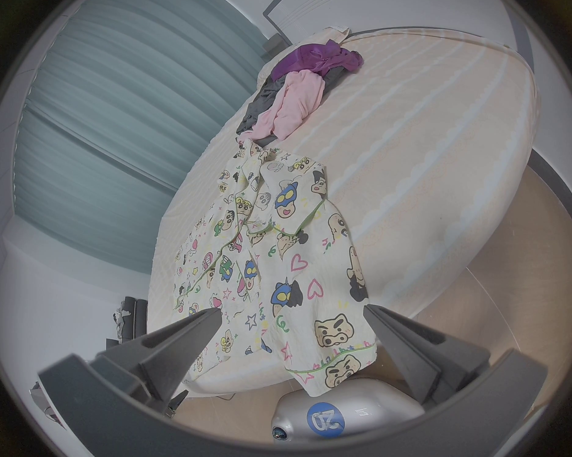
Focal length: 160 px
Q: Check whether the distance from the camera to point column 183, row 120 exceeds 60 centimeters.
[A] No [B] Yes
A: [B]
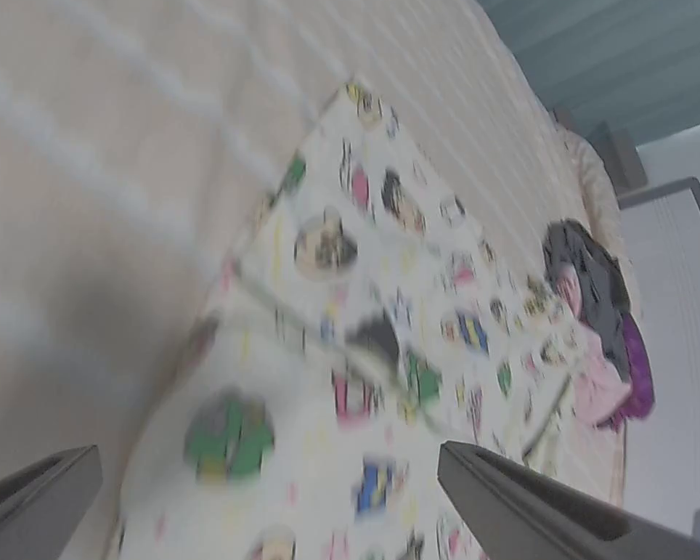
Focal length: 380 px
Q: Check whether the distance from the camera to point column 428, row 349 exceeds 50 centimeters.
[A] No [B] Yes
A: [A]
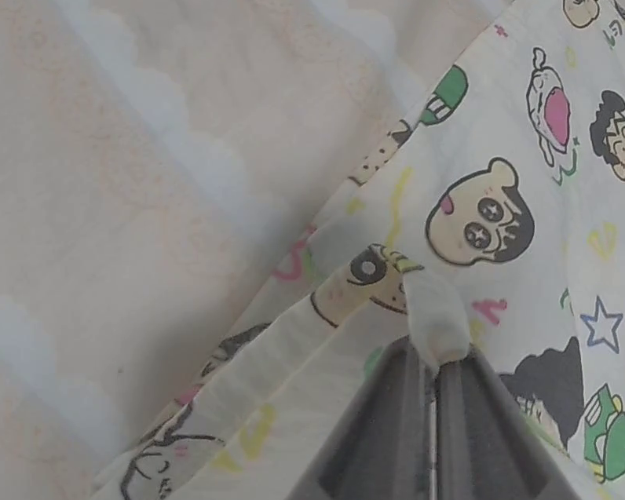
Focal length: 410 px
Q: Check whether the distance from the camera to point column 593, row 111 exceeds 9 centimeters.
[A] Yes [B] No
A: [A]
